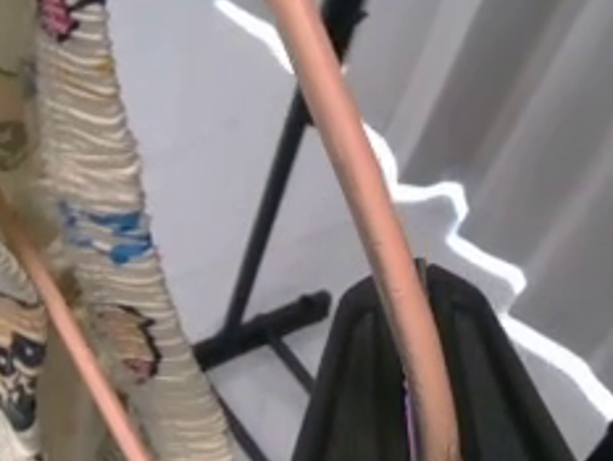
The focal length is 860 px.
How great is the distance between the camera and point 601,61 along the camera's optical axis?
1.222 meters

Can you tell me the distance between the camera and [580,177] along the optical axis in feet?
4.222

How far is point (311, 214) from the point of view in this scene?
5.035ft

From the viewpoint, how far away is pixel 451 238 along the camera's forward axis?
1.522 m

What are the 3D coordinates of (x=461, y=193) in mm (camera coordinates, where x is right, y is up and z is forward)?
(278, 64, 1523)

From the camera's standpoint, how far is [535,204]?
4.512 feet

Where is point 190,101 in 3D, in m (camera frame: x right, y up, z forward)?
(-0.220, 0.243, 1.659)

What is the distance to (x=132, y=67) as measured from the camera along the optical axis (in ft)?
5.495

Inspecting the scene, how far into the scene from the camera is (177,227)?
142.9 cm

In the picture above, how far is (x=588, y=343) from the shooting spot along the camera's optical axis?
1322 millimetres

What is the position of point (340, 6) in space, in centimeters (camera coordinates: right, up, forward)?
(3.5, 22.1, 87.0)

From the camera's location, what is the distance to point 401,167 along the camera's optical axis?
1581 millimetres
